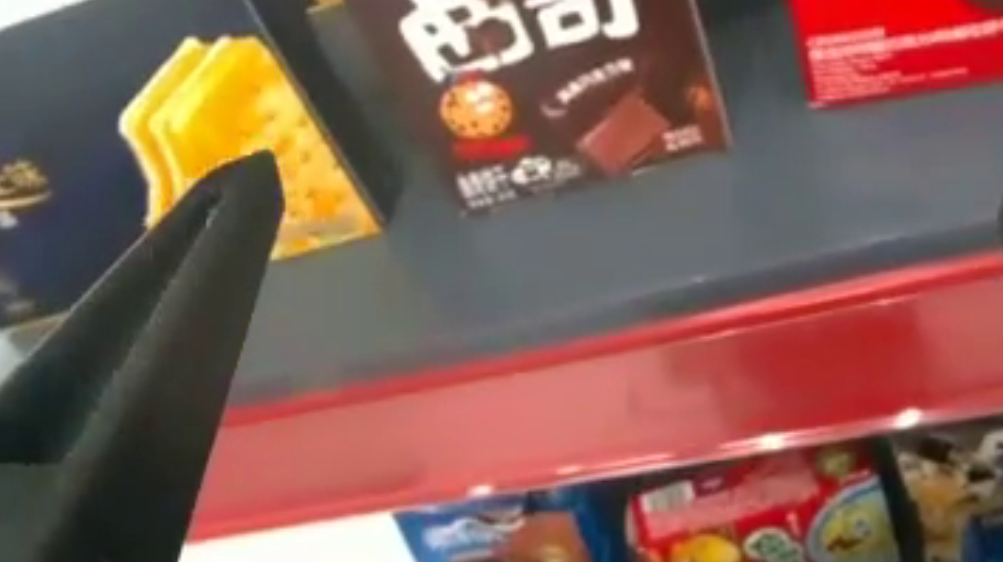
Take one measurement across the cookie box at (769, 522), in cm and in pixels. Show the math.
True span: about 15.6 cm
Edges: (643, 556), (883, 493)
Span in the image = sqrt((883 - 643)^2 + (556 - 493)^2) = 248 px
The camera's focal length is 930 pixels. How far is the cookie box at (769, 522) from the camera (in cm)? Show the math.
Depth = focal length * true span / span in the image = 930 * 15.6 / 248 = 58.5 cm
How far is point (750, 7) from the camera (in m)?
0.339
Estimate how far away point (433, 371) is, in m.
0.263
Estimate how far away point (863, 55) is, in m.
0.267
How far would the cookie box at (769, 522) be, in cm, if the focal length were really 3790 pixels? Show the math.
Depth = focal length * true span / span in the image = 3790 * 15.6 / 248 = 238.4 cm
